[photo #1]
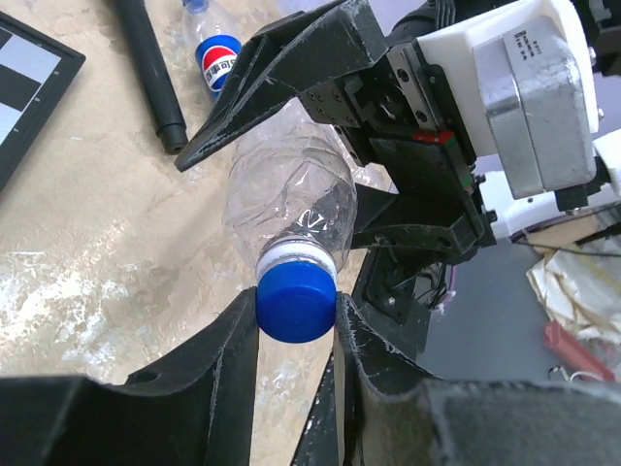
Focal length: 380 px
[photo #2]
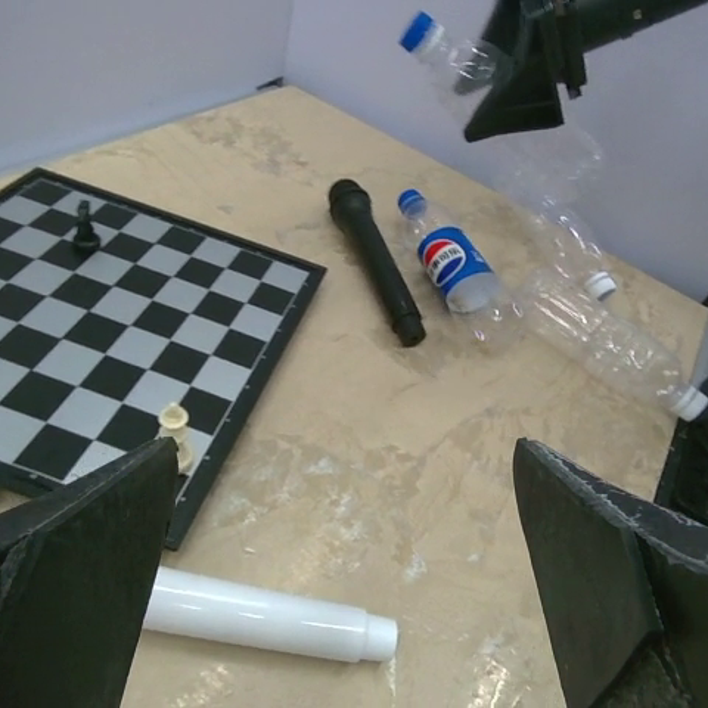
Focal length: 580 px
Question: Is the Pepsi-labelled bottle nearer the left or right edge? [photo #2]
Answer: right

